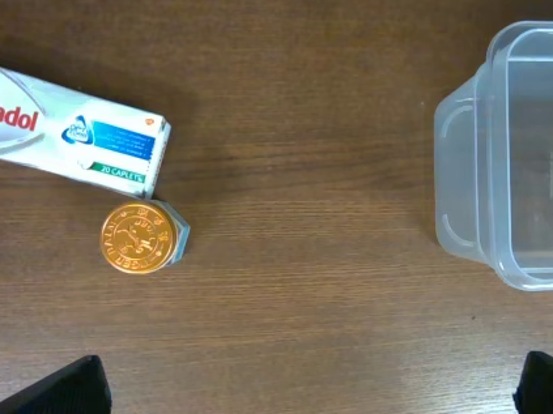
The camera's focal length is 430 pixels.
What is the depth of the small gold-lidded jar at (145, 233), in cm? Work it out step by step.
Actual size ≈ 3.8 cm
Edges: (145, 201), (145, 273)
Size in pixels = 273 − 201 = 72 px
Distance = focal length × actual size ÷ size in pixels = 430 × 3.8 ÷ 72 = 22.7 cm
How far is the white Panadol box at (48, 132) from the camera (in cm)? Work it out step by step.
Actual size ≈ 4.8 cm
Edges: (38, 167), (61, 87)
Size in pixels = √((61 − 38)² + (167 − 87)²) = 83 px
Distance = focal length × actual size ÷ size in pixels = 430 × 4.8 ÷ 83 = 24.9 cm
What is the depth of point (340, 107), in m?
0.295
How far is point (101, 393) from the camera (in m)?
0.092
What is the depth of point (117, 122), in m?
0.245
